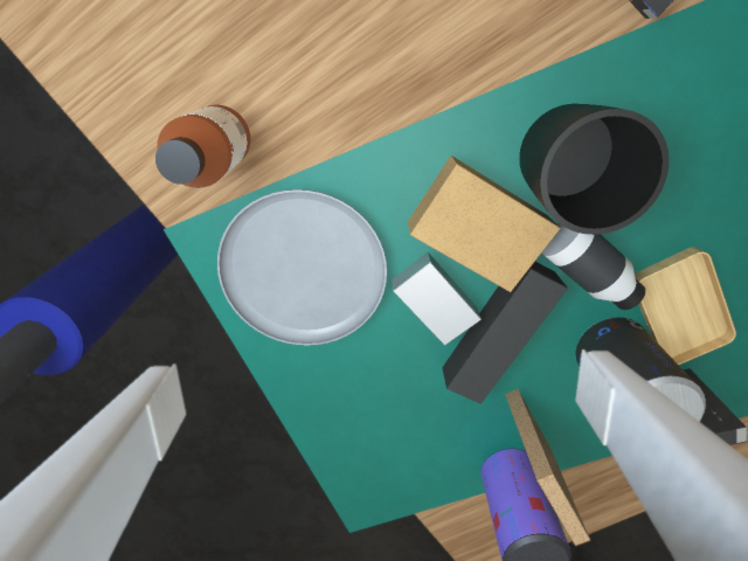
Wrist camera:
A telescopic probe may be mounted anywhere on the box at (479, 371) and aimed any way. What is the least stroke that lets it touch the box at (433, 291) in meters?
0.006 meters
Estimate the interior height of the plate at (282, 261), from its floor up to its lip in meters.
0.011 meters
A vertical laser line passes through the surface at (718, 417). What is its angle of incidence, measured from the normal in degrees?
90°
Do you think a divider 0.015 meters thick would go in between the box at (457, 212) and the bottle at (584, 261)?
no
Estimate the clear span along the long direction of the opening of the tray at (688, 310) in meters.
0.110 meters
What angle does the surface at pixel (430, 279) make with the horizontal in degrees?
0°
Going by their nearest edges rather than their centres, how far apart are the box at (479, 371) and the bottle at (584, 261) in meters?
0.007 meters
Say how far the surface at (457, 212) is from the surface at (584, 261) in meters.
0.120 meters
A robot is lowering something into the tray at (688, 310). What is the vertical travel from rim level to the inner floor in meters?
0.012 meters
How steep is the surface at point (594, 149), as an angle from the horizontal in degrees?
0°
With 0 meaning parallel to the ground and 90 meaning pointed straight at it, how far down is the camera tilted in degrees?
65°
